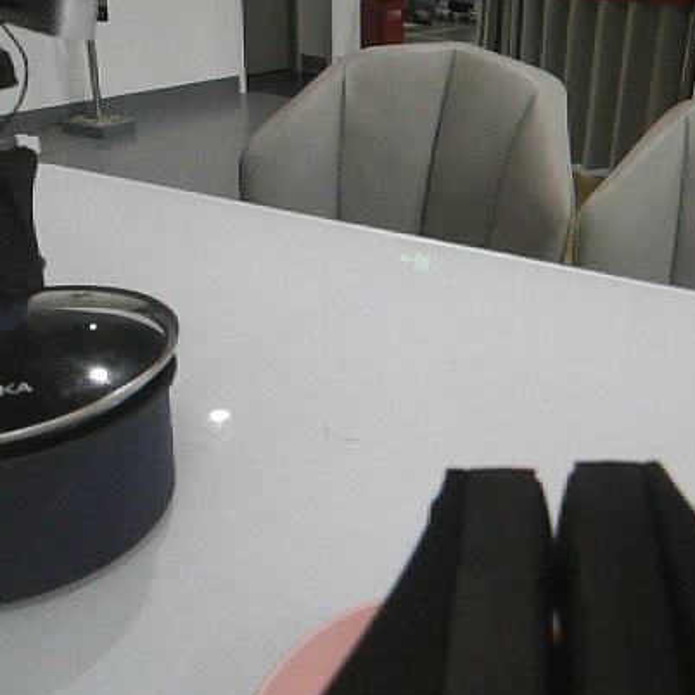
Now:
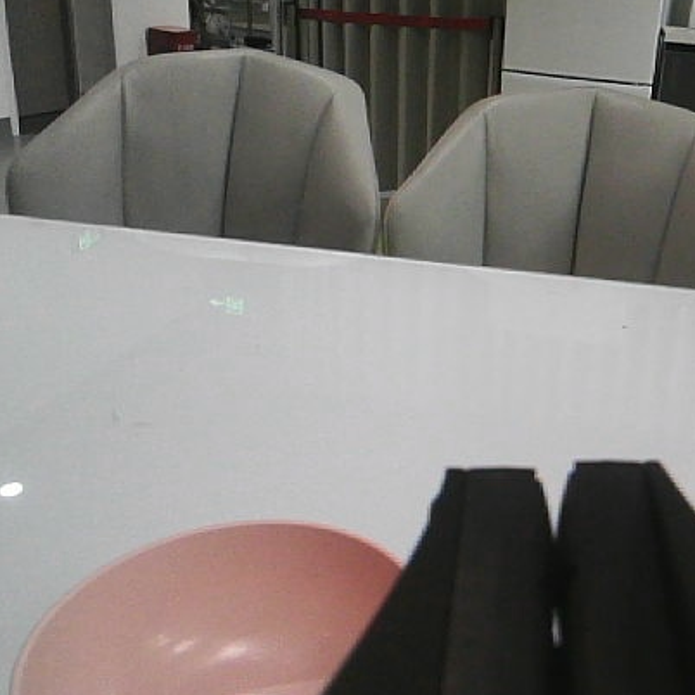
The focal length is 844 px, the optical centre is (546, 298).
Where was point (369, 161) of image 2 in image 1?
[565, 159]
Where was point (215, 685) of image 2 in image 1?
out of view
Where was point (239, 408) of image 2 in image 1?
[436, 433]
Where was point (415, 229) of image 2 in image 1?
[607, 232]
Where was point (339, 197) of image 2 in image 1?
[534, 197]
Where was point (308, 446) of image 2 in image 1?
hidden
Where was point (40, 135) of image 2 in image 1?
[270, 120]
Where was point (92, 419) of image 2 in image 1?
[306, 430]
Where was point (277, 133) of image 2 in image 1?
[480, 128]
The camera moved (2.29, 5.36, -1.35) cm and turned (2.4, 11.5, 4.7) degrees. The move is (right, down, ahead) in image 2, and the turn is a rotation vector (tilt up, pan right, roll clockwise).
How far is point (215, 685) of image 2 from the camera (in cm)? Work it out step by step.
In image 1: out of view, so can't triangulate
Depth by eye ≈ 32.4 cm
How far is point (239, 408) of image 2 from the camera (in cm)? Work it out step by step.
In image 1: (436, 433)
Lens distortion: small
With the camera's turn undone = (436, 433) rotated by (-2.4, -11.5, -4.7) degrees = (269, 493)
Shift in y = 493 − 408 = 85 px
Pixels from centre = 493 − 298 = 195 px
Depth = (focal length × move down − pixels from centre × move ahead) / shift = (844 × 5.36 − 195 × (-1.35)) / 85 = (4523.84 − (-263.25)) / 85 = 4787.09 / 85 = 56.3 cm
